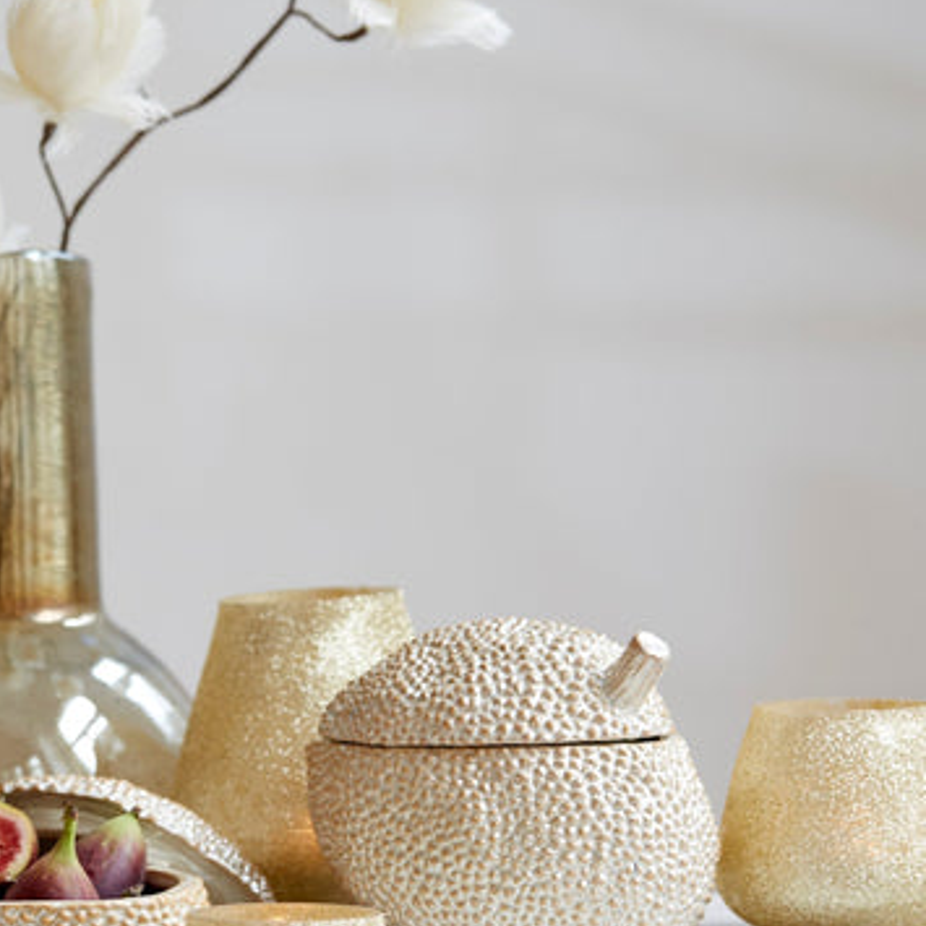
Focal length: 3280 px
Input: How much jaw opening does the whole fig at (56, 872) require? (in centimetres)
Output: 3.3 cm
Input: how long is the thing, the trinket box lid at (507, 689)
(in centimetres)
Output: 11.5 cm
